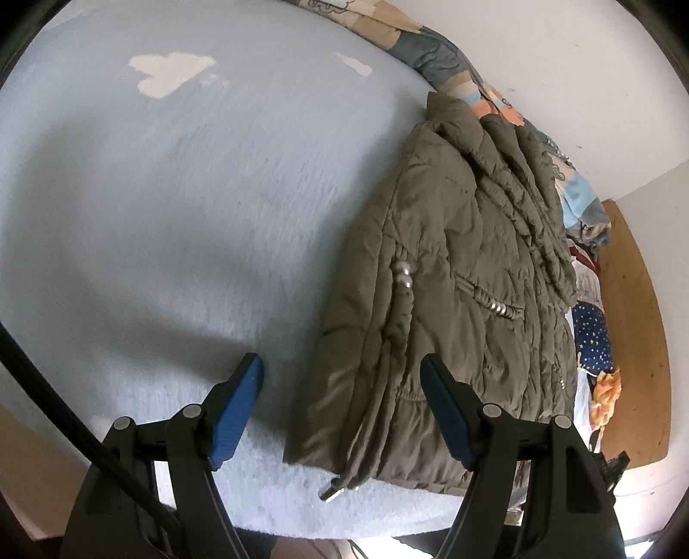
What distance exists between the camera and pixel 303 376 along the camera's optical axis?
141 millimetres

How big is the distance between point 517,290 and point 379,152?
218 mm

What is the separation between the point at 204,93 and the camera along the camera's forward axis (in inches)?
6.28

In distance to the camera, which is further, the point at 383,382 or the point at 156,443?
the point at 383,382

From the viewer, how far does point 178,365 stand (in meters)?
0.11

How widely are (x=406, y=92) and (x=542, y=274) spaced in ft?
1.35

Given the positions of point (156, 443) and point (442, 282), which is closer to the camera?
point (156, 443)

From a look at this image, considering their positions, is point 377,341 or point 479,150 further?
point 479,150

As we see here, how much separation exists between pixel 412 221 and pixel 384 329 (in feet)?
0.28

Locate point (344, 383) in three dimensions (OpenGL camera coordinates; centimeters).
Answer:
(0.1, -4.9, -12.8)

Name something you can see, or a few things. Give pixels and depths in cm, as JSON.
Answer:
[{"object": "blue blanket", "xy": [172, 214], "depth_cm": 12.6}]

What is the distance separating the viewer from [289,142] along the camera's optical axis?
189mm

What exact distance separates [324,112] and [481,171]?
20.9 cm

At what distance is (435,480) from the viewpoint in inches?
5.07

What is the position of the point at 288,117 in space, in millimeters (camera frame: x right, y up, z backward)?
(-49, 152, -200)

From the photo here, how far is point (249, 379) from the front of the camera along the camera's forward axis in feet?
0.32

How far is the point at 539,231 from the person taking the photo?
1.033ft

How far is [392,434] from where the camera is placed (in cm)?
12.5
